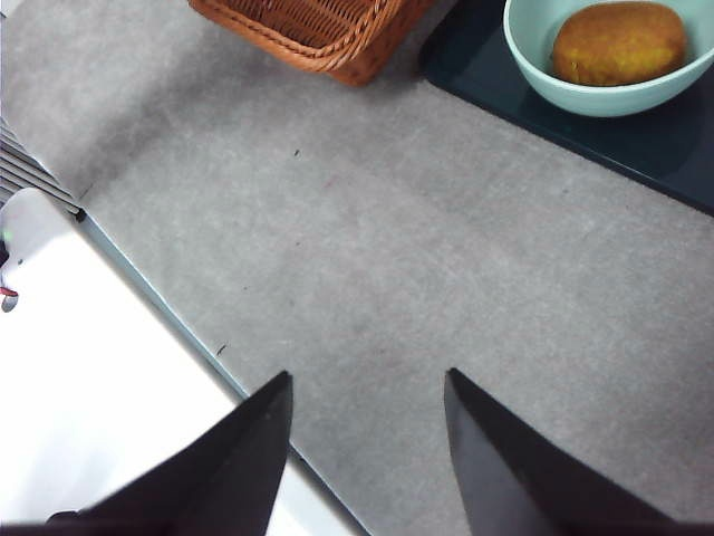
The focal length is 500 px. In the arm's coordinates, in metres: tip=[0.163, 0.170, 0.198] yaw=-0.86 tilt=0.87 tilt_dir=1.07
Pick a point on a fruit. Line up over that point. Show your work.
Fruit: pixel (620, 44)
Spot straight below the gripper: (488, 448)
Error right in the image: about 0.098 m
Error up in the image: about 0.202 m
Image right, in the arm's axes = (cos(yaw), sin(yaw)) = (cos(-0.86), sin(-0.86)) = (0.652, -0.758)
Image up, in the arm's axes = (-sin(yaw), cos(yaw)) = (0.758, 0.652)
Move = error right * image right + error up * image up = 0.098 * (0.652, -0.758) + 0.202 * (0.758, 0.652) = (0.217, 0.057) m
New position = tip + move = (0.163, 0.170) + (0.217, 0.057) = (0.380, 0.227) m
Length of the move = sqrt(0.217^2 + 0.057^2) = 0.224 m
Lined up before the move (within 0.02 m)? 0.224 >= 0.02, so no
